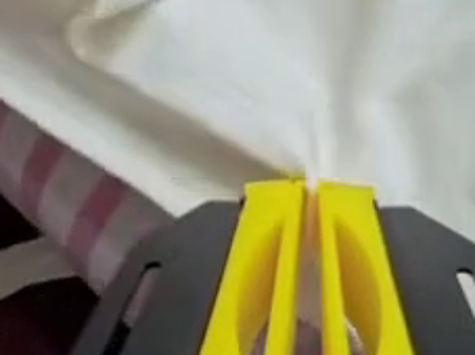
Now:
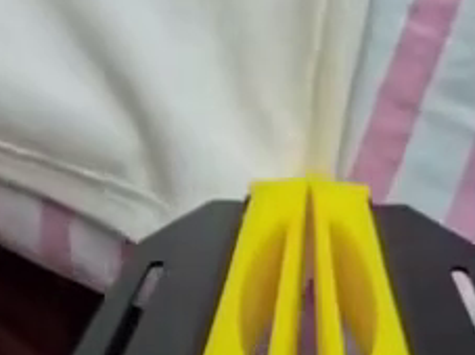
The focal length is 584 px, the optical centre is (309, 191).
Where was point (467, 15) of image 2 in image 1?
out of view
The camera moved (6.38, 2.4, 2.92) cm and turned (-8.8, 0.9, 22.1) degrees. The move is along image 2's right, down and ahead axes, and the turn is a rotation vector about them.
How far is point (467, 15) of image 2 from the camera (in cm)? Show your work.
Same point in image 1: out of view, so can't triangulate
Depth by eye ≈ 16.1 cm
